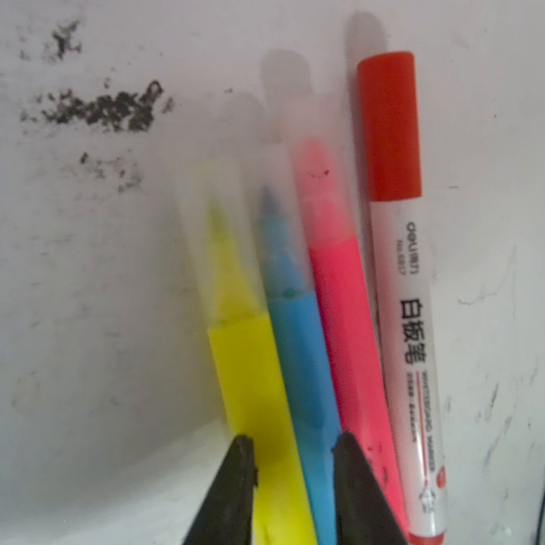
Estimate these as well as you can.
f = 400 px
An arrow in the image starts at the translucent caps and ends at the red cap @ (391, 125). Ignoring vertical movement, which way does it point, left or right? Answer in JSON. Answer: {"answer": "right"}
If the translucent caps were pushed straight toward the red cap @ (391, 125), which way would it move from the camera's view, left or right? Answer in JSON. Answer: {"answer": "right"}
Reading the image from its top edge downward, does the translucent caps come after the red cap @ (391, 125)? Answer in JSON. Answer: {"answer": "yes"}
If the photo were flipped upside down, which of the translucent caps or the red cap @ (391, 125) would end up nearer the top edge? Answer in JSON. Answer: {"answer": "the translucent caps"}
